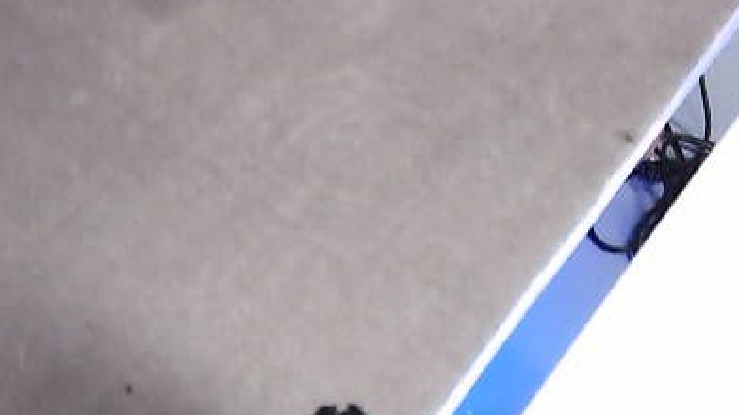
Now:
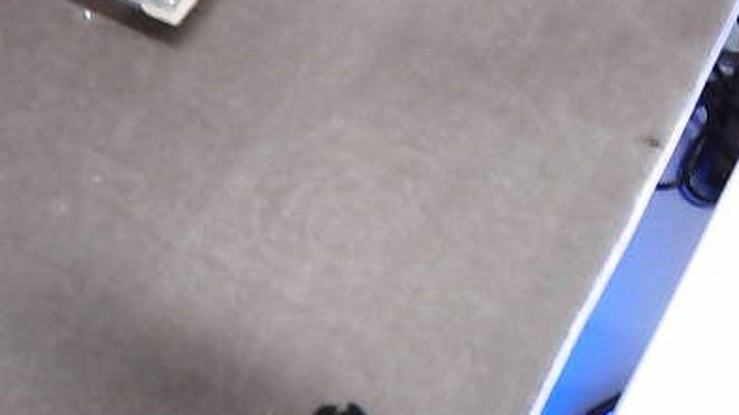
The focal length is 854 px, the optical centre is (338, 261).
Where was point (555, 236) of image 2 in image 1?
[529, 202]
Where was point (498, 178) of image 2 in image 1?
[487, 143]
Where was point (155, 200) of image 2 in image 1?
[170, 106]
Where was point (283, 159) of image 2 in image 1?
[295, 92]
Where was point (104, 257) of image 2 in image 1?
[113, 147]
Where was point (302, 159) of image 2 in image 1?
[312, 95]
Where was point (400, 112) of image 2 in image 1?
[408, 71]
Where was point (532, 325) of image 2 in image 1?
[496, 273]
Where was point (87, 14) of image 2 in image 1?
out of view
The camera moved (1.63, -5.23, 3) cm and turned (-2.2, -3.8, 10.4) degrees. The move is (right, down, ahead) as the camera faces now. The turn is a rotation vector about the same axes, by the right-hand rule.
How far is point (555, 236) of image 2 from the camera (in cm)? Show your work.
Match in image 1: (529, 202)
Lens distortion: small
Corrected for the turn = (529, 202) rotated by (2.2, 3.8, -10.4) degrees = (573, 128)
Parallax in y = 128 − 236 = -108 px
Pixels from centre = 128 − 261 = -133 px
Depth = (focal length × move down − pixels from centre × move ahead) / parallax = (854 × (-5.23) − (-133) × 3) / (-108) = (-4466.42 − (-399)) / (-108) = -4067.42 / (-108) = 37.7 cm
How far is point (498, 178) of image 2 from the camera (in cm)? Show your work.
Match in image 1: (487, 143)
Lens distortion: small
Corrected for the turn = (487, 143) rotated by (2.2, 3.8, -10.4) degrees = (520, 77)
Parallax in y = 77 − 178 = -101 px
Pixels from centre = 77 − 261 = -184 px
Depth = (focal length × move down − pixels from centre × move ahead) / parallax = (854 × (-5.23) − (-184) × 3) / (-101) = (-4466.42 − (-552)) / (-101) = -3914.42 / (-101) = 38.8 cm
